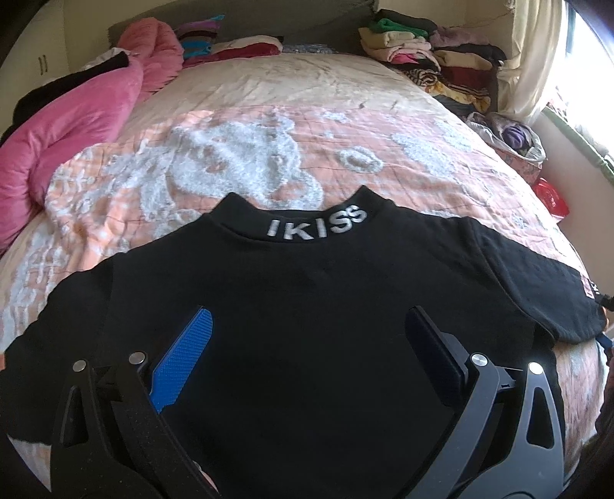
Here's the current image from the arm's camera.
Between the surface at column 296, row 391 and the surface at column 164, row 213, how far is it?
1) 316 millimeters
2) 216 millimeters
2) 216 millimeters
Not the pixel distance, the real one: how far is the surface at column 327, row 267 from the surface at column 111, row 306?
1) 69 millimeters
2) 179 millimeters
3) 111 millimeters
2) 179 millimeters
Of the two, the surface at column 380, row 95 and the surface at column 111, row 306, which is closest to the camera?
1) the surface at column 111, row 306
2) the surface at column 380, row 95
1) the surface at column 111, row 306
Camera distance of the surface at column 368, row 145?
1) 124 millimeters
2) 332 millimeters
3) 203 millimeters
2) 332 millimeters
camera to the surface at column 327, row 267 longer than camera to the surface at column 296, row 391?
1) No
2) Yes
2) Yes
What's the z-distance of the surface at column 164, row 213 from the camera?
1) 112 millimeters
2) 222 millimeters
2) 222 millimeters
